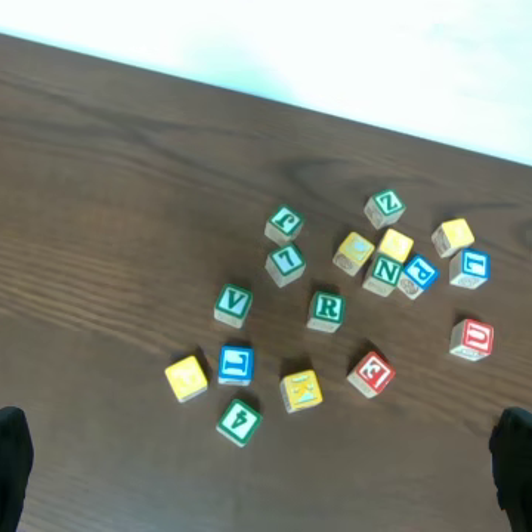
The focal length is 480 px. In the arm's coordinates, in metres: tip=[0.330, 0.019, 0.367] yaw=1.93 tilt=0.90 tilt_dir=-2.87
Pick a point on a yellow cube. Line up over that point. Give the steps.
Yellow cube: pixel (183, 374)
Where the gripper would land: (210, 480)
Gap right in the image ≈ -0.029 m
Gap up in the image ≈ 0.088 m
Image right, in the arm's axes = (cos(yaw), sin(yaw)) = (cos(1.93), sin(1.93)) = (-0.352, 0.936)
Image up, in the arm's axes = (-sin(yaw), cos(yaw)) = (-0.936, -0.352)
Move = gap right × image right + gap up × image up = -0.029 × (-0.352, 0.936) + 0.088 × (-0.936, -0.352) = (-0.072, -0.058) m
New position = tip + move = (0.330, 0.019) + (-0.072, -0.058) = (0.258, -0.039) m
Distance to move = √((-0.072)² + (-0.058)²) = 0.092 m
Lined up already (within 0.02 m)? 0.092 ≥ 0.02, so no
